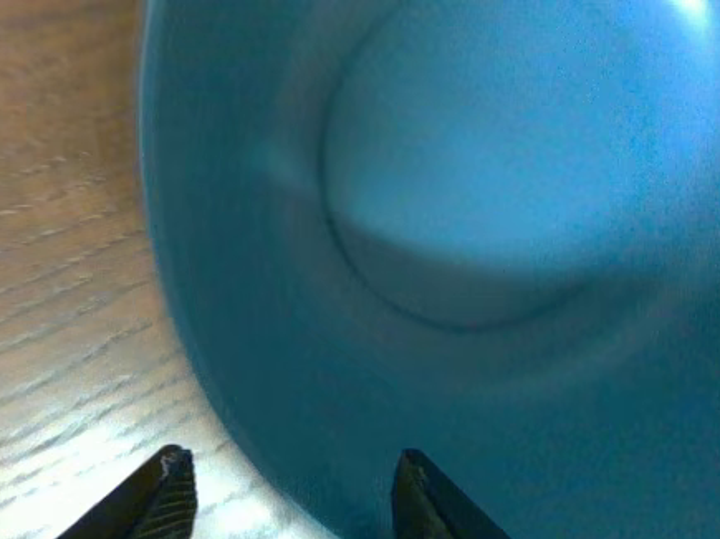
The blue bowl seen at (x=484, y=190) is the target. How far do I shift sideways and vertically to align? Lining up the fingers on the blue bowl means moving them 5.4 cm to the right and 3.6 cm up.
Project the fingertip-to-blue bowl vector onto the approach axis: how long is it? The along-axis distance from the fingertips to the blue bowl works out to 7.4 cm.
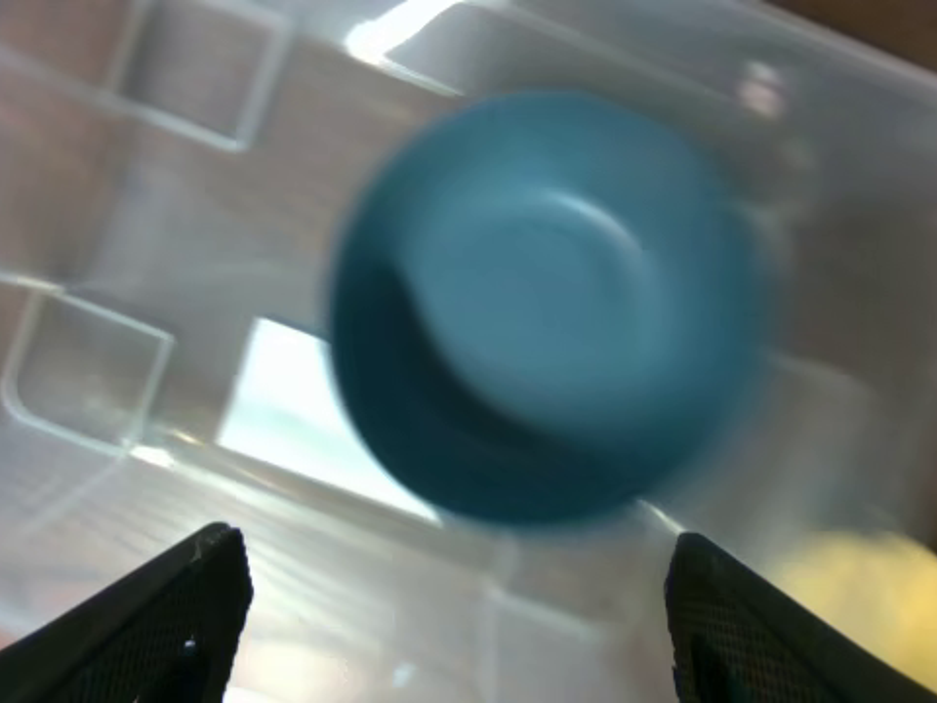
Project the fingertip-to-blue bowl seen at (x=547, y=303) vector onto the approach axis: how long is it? The along-axis distance from the fingertips to the blue bowl works out to 21.0 cm.
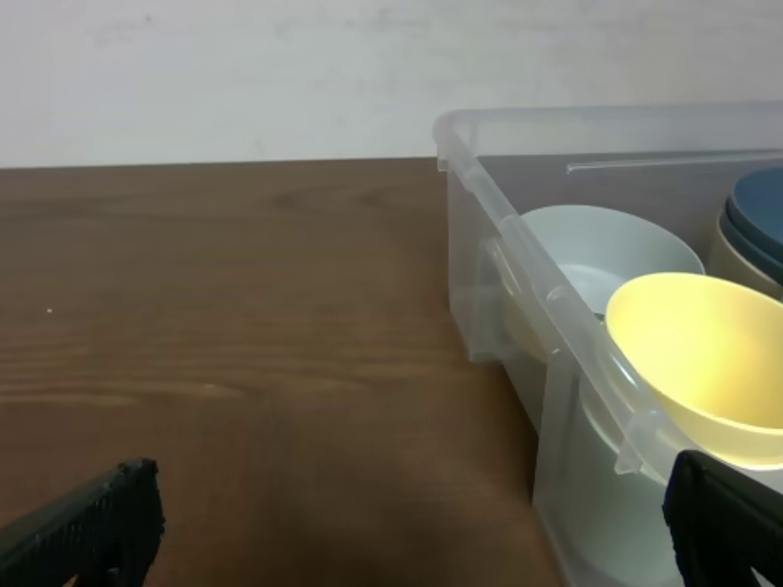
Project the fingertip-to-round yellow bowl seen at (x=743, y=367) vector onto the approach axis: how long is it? The along-axis distance from the fingertips to the round yellow bowl seen at (x=743, y=367) works out to 9.6 cm.
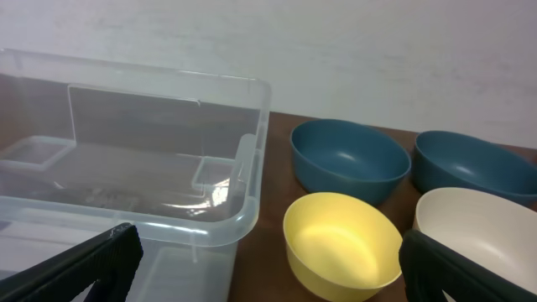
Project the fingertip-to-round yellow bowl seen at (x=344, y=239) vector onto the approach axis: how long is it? The along-axis distance from the fingertips to the round yellow bowl seen at (x=344, y=239) works out to 17.7 cm.
